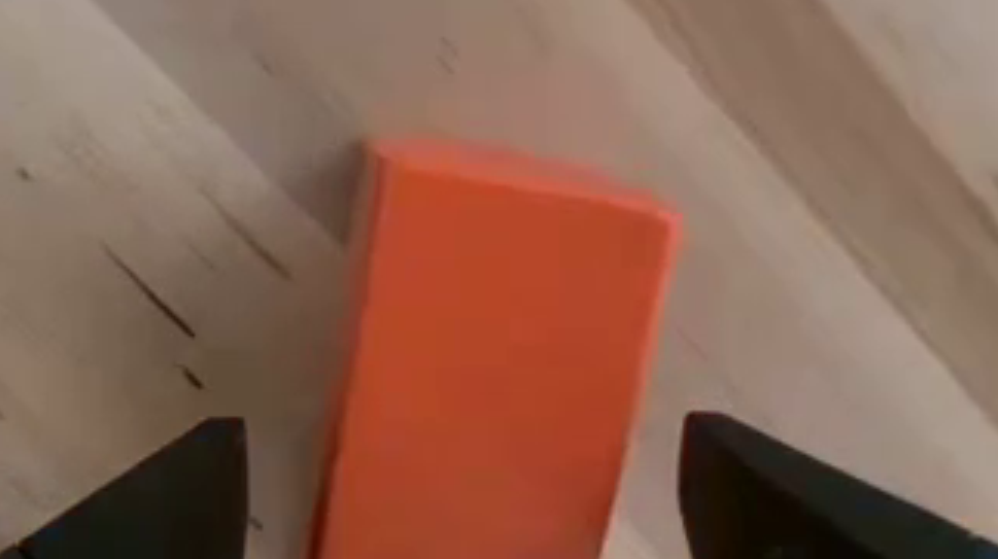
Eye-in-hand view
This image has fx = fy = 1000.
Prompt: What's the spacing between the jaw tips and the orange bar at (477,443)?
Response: The Euclidean distance from the gripper fingertips to the orange bar at (477,443) is 1.6 cm.

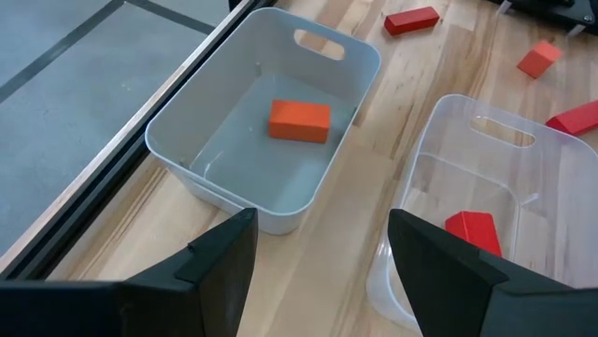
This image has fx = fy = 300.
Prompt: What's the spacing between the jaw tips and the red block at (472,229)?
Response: The Euclidean distance from the gripper fingertips to the red block at (472,229) is 21.0 cm.

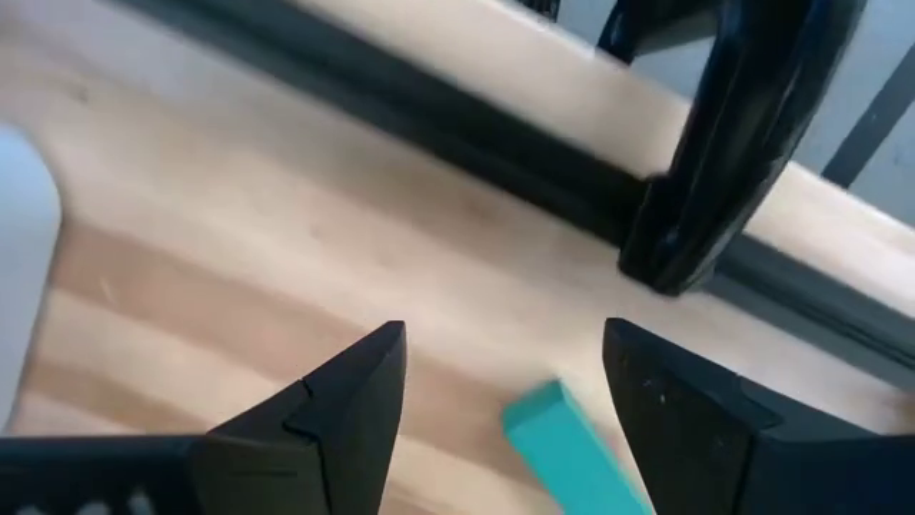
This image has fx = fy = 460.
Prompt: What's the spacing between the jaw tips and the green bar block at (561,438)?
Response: The Euclidean distance from the gripper fingertips to the green bar block at (561,438) is 6.2 cm.

